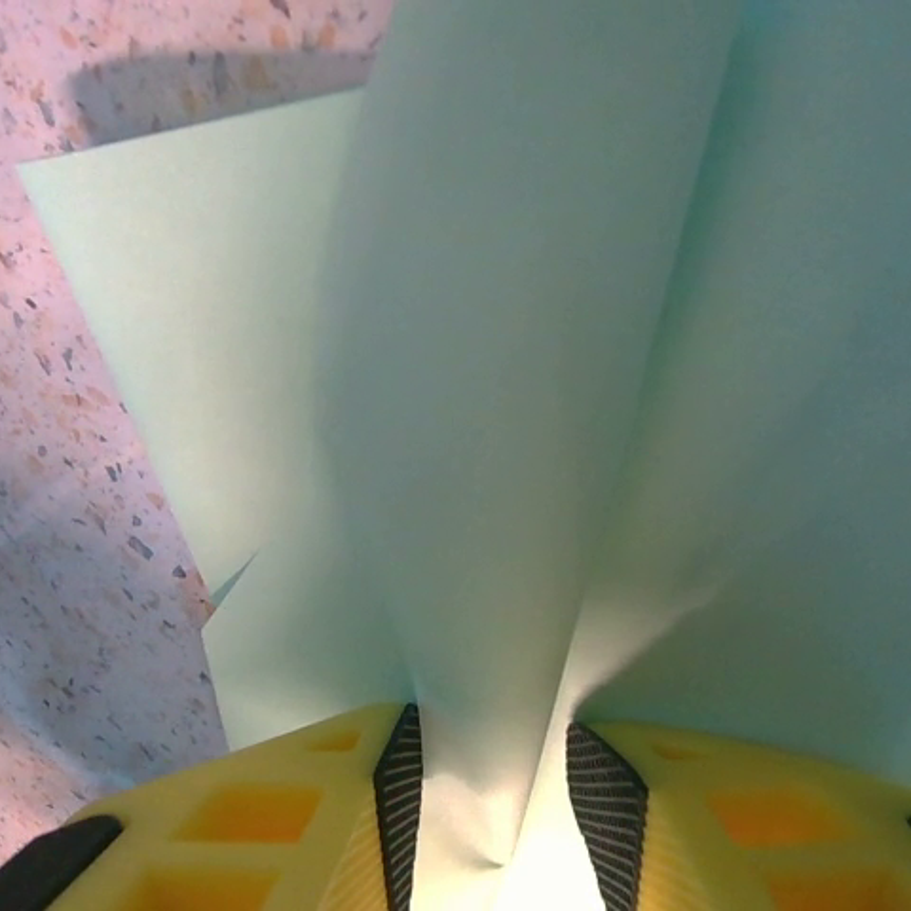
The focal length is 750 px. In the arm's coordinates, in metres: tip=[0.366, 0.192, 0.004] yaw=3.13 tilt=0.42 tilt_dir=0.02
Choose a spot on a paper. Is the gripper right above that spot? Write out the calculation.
Paper: at (376, 317)
Where the gripper would land: (512, 736)
Error right in the picture ≈ -0.015 m
Error up in the picture ≈ 0.052 m
Picture right, in the arm's axes = (cos(yaw), sin(yaw)) = (cos(3.13), sin(3.13)) = (-1.000, 0.012)
Picture up, in the arm's axes = (-sin(yaw), cos(yaw)) = (-0.012, -1.000)
Move = error right × picture right + error up × picture up = -0.015 × (-1.000, 0.012) + 0.052 × (-0.012, -1.000) = (0.014, -0.052) m
Goal = tip + move = (0.366, 0.192) + (0.014, -0.052) = (0.380, 0.140) m
Length of the move = √(0.014² + (-0.052)²) = 0.054 m
Lined up (within 0.02 m)? 0.054 ≥ 0.02, so no
